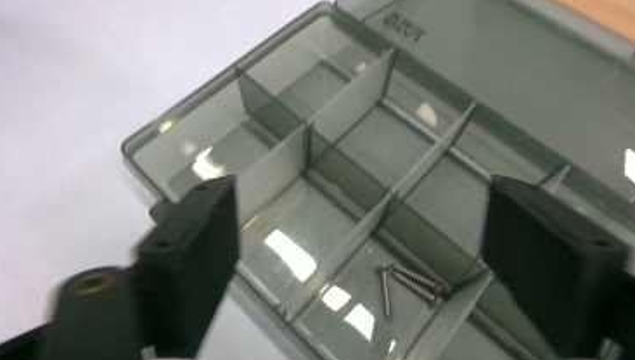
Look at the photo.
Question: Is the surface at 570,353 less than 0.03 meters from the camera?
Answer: No.

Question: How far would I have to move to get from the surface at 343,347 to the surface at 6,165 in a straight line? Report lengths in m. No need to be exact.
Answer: 0.20

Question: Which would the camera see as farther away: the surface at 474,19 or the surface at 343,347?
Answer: surface at 474,19

